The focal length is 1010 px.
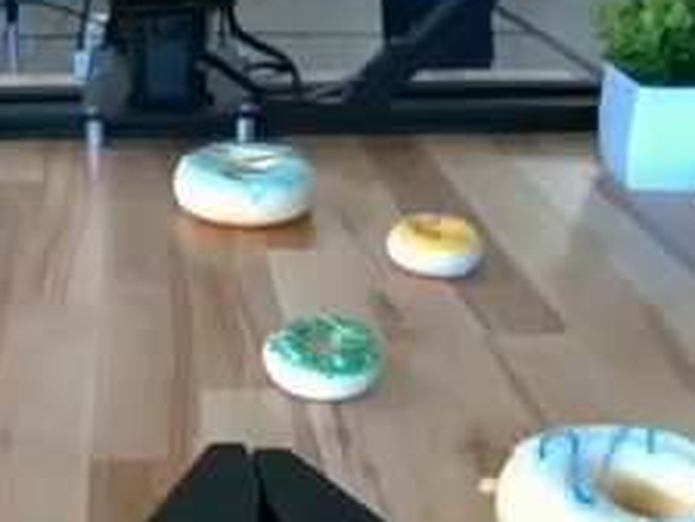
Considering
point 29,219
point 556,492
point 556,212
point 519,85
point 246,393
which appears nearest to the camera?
point 556,492

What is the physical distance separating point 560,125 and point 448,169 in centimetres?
13.8

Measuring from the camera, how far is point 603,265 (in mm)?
562

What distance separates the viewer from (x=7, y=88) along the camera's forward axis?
2.508 feet

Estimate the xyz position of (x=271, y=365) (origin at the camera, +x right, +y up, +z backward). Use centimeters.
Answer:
(-3.3, -4.4, -42.1)

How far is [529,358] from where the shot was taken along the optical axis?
46.1 cm

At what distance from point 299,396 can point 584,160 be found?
0.378 m

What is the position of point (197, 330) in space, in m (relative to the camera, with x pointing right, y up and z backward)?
(-0.071, -0.033, -0.462)

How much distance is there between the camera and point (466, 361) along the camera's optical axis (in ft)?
1.499

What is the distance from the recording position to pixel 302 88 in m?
0.776

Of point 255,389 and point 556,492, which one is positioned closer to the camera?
point 556,492

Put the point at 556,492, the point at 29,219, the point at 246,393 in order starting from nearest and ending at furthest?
the point at 556,492 → the point at 246,393 → the point at 29,219

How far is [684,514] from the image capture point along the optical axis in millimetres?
321

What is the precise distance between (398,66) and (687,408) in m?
0.385

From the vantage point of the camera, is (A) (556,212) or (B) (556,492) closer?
(B) (556,492)

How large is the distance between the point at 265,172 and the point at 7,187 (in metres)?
0.169

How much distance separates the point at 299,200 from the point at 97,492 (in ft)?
0.896

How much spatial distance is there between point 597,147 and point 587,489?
1.526 ft

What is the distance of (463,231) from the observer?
0.548 metres

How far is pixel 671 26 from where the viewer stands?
24.53 inches

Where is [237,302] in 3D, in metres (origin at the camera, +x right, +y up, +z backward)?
(-0.055, -0.021, -0.492)

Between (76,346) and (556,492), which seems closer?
(556,492)

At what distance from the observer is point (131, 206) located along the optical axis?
23.49 inches
